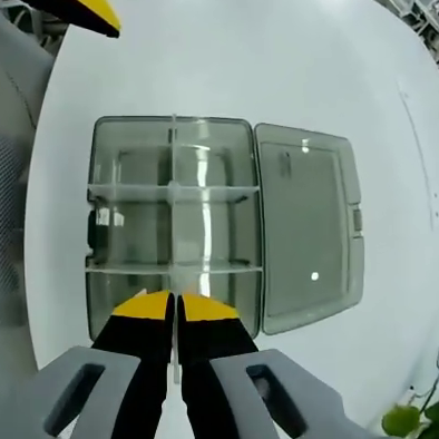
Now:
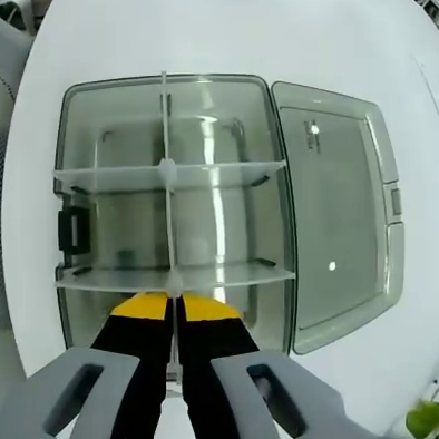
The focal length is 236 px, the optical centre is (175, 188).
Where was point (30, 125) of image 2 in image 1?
[54, 139]
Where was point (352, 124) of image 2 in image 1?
[323, 155]
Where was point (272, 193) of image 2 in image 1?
[249, 209]
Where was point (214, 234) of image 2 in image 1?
[203, 238]
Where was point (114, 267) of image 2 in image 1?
[124, 260]
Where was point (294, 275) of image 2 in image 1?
[262, 269]
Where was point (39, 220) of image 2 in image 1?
[61, 220]
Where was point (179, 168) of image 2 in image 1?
[182, 189]
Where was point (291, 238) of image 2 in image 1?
[261, 243]
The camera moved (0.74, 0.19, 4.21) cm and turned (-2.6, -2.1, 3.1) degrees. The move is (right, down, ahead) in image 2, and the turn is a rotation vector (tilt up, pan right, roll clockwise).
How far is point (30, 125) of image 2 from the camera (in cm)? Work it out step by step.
In image 1: (54, 139)
Lens distortion: too large to triangulate
Depth: about 16.3 cm
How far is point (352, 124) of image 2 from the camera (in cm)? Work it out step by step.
In image 1: (323, 155)
Lens distortion: too large to triangulate
Depth: about 13.4 cm
